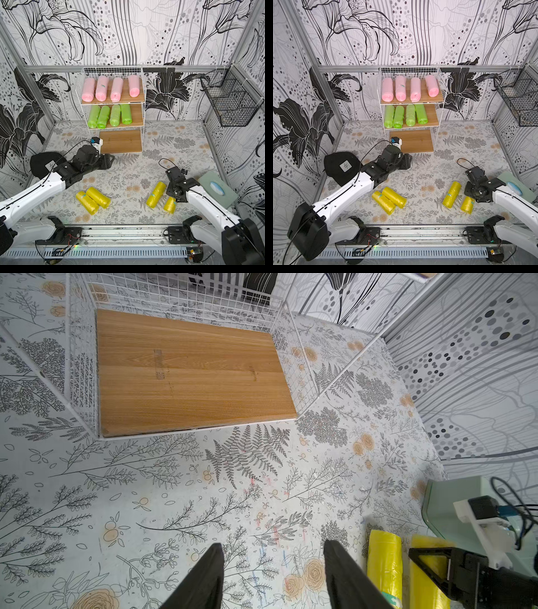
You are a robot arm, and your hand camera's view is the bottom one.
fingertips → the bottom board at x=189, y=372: 28.8 centimeters
